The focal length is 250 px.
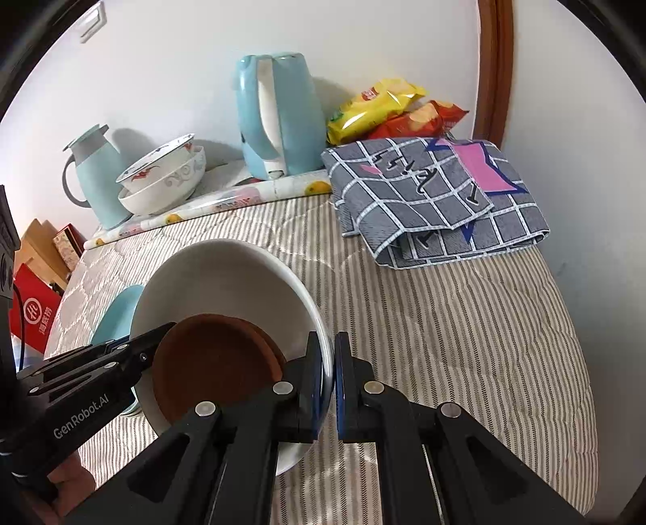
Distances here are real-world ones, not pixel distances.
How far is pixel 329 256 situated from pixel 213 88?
0.415 meters

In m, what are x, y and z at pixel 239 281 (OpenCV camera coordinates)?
(-0.051, 0.003, 0.138)

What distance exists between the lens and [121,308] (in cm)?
23.6

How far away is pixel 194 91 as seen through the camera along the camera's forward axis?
340 mm

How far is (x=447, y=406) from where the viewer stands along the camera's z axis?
0.212 ft

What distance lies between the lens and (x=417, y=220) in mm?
230

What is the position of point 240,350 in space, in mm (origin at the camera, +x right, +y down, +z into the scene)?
(-43, 37, 113)

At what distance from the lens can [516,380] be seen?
0.545 feet

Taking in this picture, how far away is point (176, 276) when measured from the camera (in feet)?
0.412

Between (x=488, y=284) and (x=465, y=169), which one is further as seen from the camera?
(x=465, y=169)

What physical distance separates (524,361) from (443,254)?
0.482 feet

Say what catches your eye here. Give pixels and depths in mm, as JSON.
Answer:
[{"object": "folded checked cloth", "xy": [436, 193], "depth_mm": 270}, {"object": "white bowl", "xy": [226, 274], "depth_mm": 135}, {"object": "light blue kettle", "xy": [275, 120], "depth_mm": 290}, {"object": "light blue square plate", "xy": [117, 315], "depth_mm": 232}]

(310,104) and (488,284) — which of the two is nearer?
(488,284)

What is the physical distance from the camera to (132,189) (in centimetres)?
31.5

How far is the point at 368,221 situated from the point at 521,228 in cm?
19.2

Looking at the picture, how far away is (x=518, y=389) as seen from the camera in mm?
161

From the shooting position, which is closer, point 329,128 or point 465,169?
point 465,169

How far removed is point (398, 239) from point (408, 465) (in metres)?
0.233
